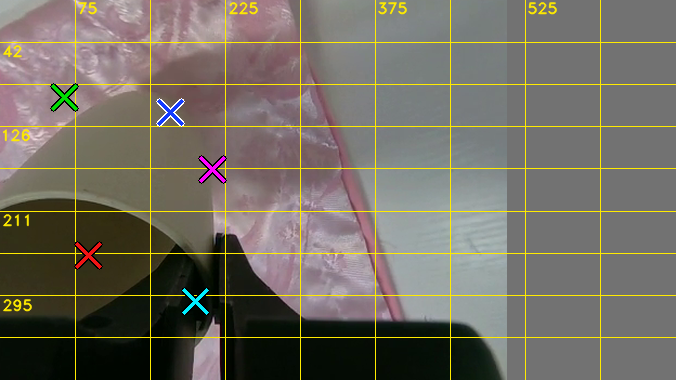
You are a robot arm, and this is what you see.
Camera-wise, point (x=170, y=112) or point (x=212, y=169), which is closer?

Point (x=170, y=112)

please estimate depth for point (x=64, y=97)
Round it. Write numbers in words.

Nine inches

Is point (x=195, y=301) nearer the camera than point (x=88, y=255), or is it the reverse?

Point (x=195, y=301)

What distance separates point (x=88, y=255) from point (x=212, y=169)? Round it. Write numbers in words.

Three inches

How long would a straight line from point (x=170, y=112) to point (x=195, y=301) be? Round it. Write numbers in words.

Four inches

